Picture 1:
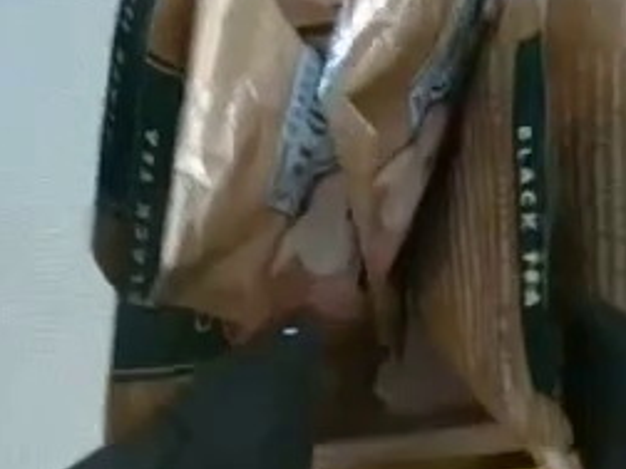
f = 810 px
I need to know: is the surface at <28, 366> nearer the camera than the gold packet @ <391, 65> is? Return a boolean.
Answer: False
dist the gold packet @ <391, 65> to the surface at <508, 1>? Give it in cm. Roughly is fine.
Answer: ~2 centimeters
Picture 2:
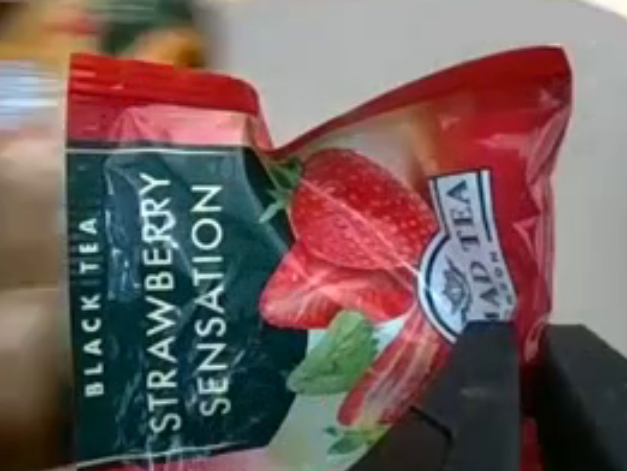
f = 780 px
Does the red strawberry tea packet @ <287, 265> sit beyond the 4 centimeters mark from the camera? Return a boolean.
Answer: True
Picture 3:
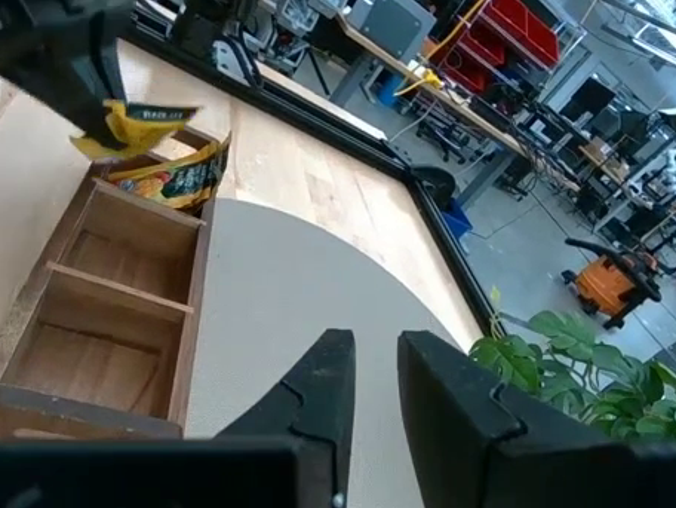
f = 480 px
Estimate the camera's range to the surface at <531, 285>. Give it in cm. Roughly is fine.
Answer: About 319 centimeters from the camera.
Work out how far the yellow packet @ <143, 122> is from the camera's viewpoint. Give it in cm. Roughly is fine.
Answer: About 28 centimeters.
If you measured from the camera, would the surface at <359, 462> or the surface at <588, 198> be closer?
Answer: That would be the surface at <359, 462>.
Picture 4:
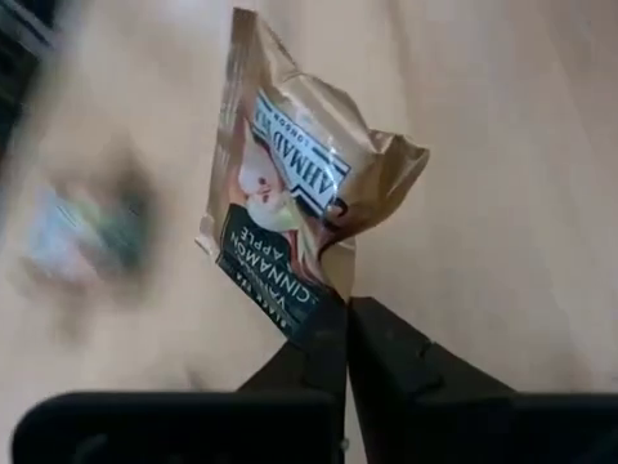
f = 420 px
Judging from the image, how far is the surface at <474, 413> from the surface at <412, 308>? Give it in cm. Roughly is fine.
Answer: I'd say 8 centimeters.
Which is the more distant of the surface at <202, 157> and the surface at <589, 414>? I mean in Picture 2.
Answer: The surface at <202, 157> is more distant.
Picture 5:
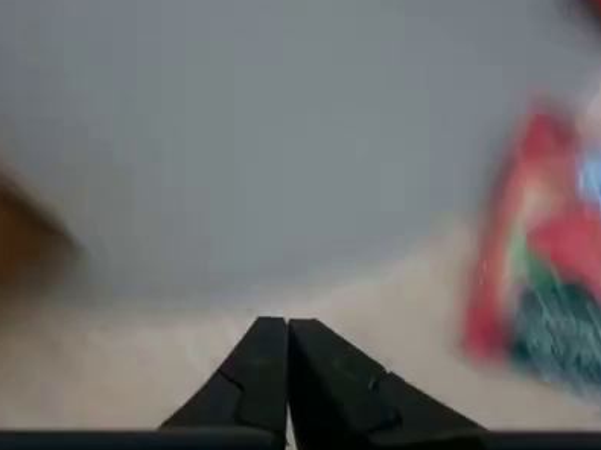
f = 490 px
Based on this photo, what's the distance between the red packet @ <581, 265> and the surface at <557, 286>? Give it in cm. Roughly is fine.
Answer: Straight line: 1 centimeter.
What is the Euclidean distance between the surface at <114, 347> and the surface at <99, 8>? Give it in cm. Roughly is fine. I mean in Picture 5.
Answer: Estimated: 12 centimeters.
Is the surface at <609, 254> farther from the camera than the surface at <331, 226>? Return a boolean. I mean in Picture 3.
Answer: True
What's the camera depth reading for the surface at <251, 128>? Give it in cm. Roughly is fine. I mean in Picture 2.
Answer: I'd estimate 11 centimeters.
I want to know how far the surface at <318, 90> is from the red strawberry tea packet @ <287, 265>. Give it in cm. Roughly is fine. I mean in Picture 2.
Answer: Around 20 centimeters.
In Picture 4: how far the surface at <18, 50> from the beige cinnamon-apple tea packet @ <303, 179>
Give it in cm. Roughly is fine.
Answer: Approximately 26 centimeters.
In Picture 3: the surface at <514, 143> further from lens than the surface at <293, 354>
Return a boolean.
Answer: True
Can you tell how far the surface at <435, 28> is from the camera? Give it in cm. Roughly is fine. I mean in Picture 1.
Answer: About 10 centimeters.
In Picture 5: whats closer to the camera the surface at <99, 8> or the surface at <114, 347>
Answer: Going with the surface at <114, 347>.
